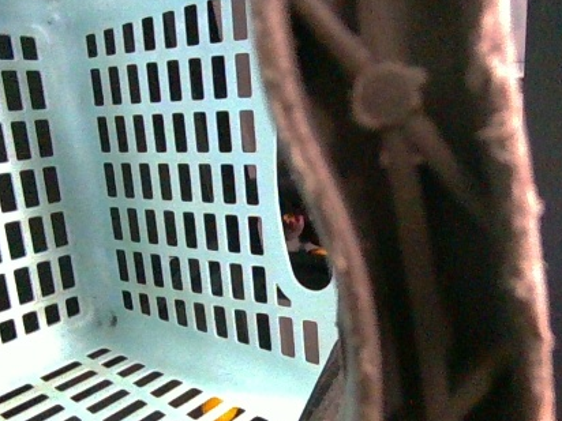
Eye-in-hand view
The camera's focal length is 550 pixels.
**Which is further off, the surface at (231, 90) or the surface at (115, 346)?**
The surface at (115, 346).

**Could you estimate how far the surface at (171, 115) is from the camera? No need to be exact.**
The surface at (171, 115) sits about 12 inches away.

**From where this photo was taken, how far away is the surface at (202, 314)? No need to be exact.**
It's about 12 inches away.

**Could you estimate how far the surface at (175, 230) is from the camera? No need to be exact.**
12 inches, roughly.

